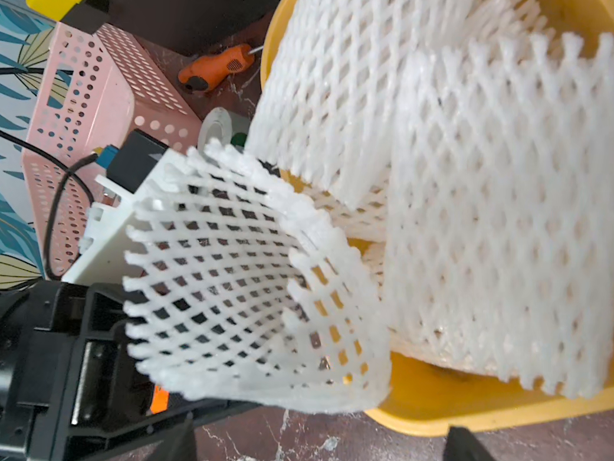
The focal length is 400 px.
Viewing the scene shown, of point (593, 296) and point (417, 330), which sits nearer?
point (593, 296)

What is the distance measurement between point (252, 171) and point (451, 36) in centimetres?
9.6

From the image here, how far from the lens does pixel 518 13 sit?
16.4cm

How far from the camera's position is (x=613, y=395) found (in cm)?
12.1

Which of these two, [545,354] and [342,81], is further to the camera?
[342,81]

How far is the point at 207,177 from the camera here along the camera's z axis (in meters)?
0.134

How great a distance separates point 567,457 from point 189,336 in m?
0.178

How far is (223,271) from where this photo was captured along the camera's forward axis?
0.488 ft

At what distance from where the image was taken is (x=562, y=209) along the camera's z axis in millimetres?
115

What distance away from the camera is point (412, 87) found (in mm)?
132

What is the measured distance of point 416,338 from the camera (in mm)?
151

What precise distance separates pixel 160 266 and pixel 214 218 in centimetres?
2.3

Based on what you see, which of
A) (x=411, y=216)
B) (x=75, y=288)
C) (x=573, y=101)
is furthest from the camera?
(x=75, y=288)

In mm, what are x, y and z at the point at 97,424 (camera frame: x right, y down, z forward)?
(-80, 68, 155)

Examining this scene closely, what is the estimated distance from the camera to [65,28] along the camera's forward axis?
0.572 m

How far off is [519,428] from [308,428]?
0.146 metres

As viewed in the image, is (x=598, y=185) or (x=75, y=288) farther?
(x=75, y=288)

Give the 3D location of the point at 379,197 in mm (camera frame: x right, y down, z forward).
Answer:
(32, -14, 173)

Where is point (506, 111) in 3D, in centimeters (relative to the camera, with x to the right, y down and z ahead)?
(6.1, -3.4, 11.8)

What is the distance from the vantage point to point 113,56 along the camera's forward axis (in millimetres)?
429

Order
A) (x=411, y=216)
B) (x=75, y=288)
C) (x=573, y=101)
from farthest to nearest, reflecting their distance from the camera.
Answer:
1. (x=75, y=288)
2. (x=411, y=216)
3. (x=573, y=101)

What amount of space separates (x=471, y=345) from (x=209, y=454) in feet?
1.022

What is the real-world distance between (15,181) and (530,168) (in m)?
0.840
